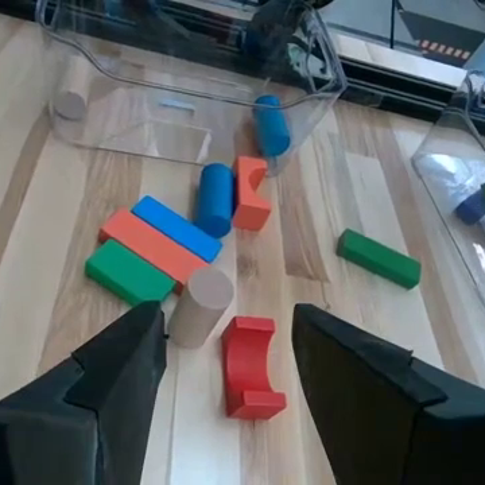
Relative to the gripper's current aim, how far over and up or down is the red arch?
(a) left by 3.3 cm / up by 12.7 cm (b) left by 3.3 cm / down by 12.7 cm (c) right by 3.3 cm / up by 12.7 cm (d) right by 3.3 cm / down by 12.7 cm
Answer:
d
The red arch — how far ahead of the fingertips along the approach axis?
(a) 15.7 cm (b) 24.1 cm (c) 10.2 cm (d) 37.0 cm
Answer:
a
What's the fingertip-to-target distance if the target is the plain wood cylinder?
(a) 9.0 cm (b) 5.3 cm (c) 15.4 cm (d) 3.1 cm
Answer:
c
